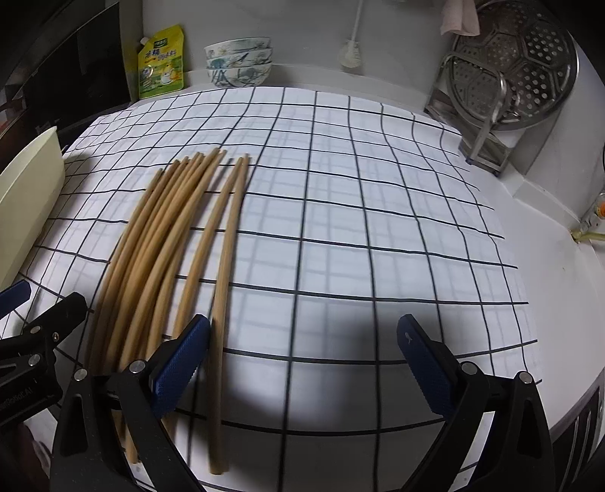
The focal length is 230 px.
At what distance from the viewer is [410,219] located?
175 millimetres

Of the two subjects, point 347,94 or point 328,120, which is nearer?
point 328,120

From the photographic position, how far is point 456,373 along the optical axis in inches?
2.38

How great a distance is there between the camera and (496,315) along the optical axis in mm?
132

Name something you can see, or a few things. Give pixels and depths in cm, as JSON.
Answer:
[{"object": "chopsticks", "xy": [177, 243], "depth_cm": 13.9}]

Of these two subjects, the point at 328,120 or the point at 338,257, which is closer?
the point at 338,257

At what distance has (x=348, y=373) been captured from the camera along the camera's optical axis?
0.109m

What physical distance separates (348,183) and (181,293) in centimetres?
15.7

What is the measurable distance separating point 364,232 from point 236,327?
107mm

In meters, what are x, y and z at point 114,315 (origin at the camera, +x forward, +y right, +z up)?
(0.102, -0.114, -0.034)

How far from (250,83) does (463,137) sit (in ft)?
1.184

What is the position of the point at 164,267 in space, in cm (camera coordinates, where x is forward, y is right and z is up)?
(12.7, -8.8, -0.6)

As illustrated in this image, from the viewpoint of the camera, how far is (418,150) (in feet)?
0.818

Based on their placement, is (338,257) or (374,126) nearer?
(338,257)

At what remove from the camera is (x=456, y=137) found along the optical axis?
0.834 feet

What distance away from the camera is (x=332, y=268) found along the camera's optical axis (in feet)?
0.472

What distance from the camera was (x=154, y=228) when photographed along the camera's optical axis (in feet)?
0.469

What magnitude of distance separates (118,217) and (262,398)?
181 millimetres
